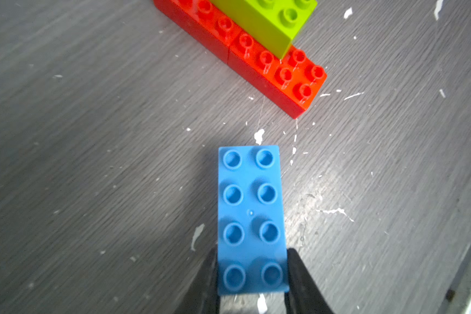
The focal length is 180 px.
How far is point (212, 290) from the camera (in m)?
0.07
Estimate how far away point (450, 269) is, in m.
0.15
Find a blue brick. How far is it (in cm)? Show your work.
Location: (251, 229)
Edge pixels: (218, 221), (283, 218)
Size in pixels = sqrt((283 - 218)^2 + (221 - 218)^2) = 65 px
Physical size ≈ 2.9 cm
Depth = focal length * physical size / size in pixels = 180 * 2.9 / 65 = 8.0 cm
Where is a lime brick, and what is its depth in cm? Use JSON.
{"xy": [273, 21], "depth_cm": 10.5}
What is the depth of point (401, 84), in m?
0.17
